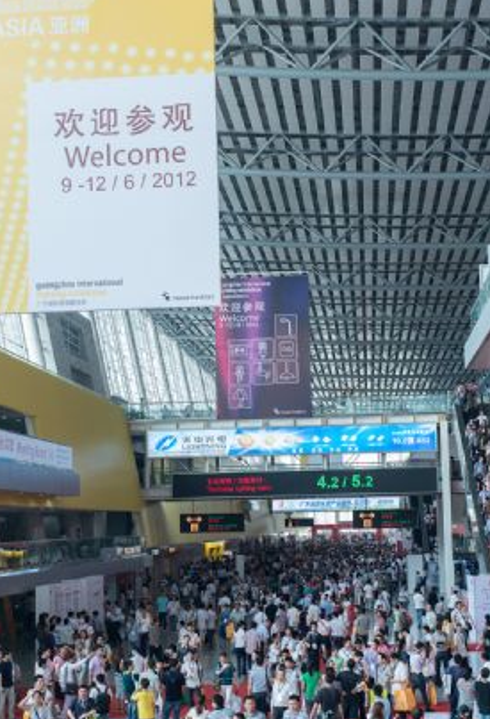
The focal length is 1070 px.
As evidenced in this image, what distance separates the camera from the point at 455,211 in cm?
3924

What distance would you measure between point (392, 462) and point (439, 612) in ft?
49.4

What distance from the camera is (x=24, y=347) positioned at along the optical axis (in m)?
33.0

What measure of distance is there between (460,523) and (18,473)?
22412mm

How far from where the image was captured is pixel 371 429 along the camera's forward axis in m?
32.9

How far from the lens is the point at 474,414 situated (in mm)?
35289

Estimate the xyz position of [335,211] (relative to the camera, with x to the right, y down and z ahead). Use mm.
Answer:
(3336, -5396, 39465)

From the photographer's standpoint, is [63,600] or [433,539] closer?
[63,600]

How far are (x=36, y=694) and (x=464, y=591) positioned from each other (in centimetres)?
1638

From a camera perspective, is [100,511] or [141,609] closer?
[141,609]

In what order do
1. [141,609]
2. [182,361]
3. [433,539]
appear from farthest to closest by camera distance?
[182,361] > [433,539] > [141,609]

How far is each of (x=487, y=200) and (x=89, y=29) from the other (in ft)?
99.1

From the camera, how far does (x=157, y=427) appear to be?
127 ft

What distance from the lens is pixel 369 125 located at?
31.8 m

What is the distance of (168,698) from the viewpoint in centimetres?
1489

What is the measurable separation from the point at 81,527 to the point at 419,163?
1656cm

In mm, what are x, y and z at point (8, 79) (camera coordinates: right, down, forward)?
(-2129, -2508, 9902)

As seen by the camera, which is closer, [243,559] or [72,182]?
[72,182]

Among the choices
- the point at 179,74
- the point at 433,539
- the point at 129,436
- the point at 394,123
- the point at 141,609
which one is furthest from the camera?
the point at 433,539

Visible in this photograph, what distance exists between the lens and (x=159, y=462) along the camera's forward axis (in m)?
40.7

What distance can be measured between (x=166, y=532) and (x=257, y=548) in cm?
1468

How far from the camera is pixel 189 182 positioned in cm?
955

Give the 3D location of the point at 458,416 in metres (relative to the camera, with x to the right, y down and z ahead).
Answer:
(7.03, 1.87, 34.84)
